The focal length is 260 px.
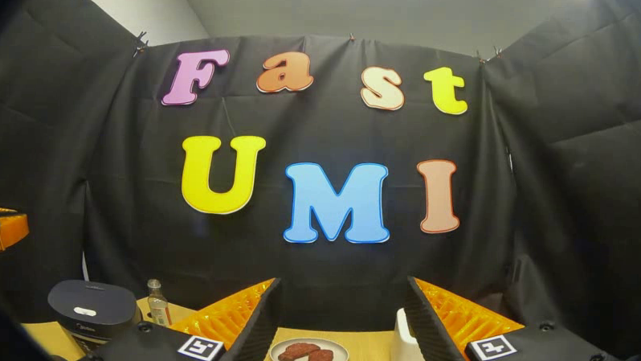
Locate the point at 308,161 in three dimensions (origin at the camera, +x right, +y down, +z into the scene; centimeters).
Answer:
(-4.1, -7.6, 91.3)

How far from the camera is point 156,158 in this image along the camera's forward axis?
906 millimetres

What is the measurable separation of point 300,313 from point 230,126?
0.810 meters

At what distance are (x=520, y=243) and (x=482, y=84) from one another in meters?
0.847

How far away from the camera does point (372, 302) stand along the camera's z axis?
0.791 metres

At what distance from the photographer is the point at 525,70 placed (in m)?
0.757

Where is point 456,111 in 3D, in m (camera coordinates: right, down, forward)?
(0.571, -0.331, 0.955)

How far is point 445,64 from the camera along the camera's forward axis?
1.019 meters

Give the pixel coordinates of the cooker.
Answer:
(89,309)

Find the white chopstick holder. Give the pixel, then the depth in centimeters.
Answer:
(406, 358), 39.0 centimeters

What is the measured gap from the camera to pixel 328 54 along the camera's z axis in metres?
1.015

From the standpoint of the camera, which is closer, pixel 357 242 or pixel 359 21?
pixel 357 242

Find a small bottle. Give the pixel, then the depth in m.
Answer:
[156, 302], 0.546 m

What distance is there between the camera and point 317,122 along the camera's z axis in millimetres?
945

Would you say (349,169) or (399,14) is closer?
(349,169)

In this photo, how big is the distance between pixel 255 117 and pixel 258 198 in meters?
0.347

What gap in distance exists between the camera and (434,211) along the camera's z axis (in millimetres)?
855

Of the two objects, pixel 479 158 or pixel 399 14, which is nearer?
pixel 479 158

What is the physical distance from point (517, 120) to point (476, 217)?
1.619ft

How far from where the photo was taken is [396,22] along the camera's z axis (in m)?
2.065
